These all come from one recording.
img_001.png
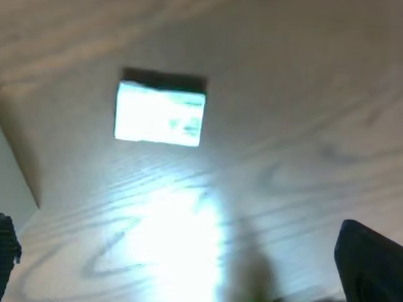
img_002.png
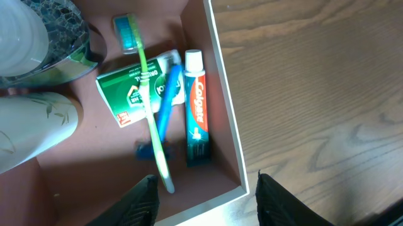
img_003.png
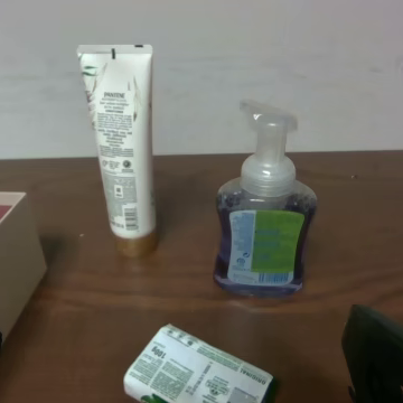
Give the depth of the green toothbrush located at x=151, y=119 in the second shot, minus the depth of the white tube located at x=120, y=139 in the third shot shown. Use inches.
-4.9 inches

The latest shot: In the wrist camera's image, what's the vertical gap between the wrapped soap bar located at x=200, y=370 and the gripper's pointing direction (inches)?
down: 5.1 inches

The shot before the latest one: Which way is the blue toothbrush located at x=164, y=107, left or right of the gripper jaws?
left

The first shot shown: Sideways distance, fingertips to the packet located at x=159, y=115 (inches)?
left: 0.5 inches

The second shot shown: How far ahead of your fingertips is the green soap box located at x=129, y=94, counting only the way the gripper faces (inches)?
approx. 4.8 inches

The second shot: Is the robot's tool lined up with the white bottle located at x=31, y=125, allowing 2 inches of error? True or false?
false

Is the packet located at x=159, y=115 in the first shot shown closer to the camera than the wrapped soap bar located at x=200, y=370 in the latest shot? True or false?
false

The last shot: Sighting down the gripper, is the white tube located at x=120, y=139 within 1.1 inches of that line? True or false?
false

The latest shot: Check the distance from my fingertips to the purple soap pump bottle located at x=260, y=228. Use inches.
approx. 8.2 inches

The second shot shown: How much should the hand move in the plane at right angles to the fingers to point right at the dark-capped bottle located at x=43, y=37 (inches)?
left: 3.4 inches, then up: 2.4 inches

